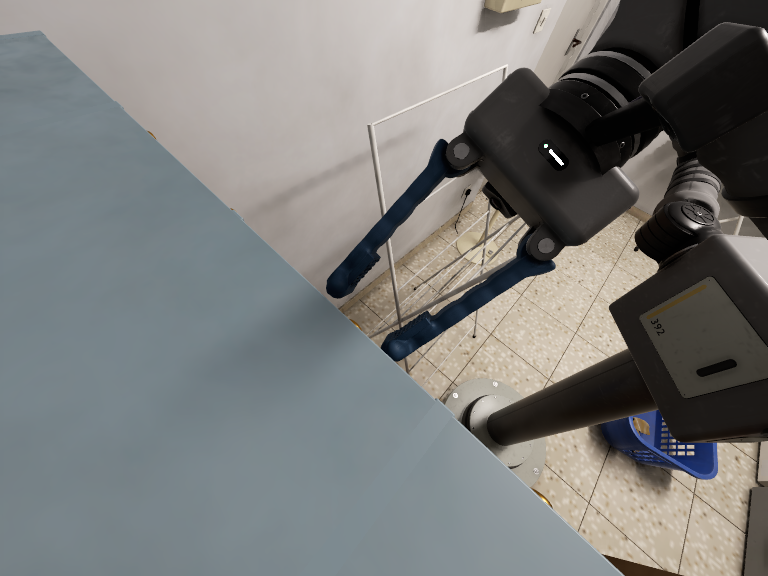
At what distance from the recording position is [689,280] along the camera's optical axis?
56.9cm

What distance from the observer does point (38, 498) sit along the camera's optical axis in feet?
0.294

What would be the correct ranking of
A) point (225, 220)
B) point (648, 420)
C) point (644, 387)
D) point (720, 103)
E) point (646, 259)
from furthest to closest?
point (646, 259), point (648, 420), point (644, 387), point (225, 220), point (720, 103)

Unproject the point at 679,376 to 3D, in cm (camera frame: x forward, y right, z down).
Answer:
(57.6, 57.6, 17.3)

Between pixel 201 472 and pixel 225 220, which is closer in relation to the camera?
pixel 201 472

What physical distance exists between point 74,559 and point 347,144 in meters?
1.020

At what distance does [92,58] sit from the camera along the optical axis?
0.439 meters

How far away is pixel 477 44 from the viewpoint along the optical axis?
3.725 ft

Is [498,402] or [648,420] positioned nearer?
[498,402]

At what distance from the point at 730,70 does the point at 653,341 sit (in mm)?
748

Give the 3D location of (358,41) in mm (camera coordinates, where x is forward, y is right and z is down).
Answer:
(749, -65, -625)

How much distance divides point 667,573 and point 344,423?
42.2 centimetres

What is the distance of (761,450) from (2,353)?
111.17 inches

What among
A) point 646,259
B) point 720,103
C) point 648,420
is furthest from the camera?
point 646,259

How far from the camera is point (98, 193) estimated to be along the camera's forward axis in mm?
160

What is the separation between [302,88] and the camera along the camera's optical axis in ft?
2.347

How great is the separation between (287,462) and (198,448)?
0.031 metres

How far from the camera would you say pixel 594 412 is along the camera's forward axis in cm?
83.5

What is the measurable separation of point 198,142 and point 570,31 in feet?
8.253

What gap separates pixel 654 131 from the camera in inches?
6.11

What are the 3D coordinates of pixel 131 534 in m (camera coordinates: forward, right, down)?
(0.088, -0.075, 0.073)

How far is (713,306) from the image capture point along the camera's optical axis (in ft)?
1.732

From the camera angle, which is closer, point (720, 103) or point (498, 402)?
point (720, 103)
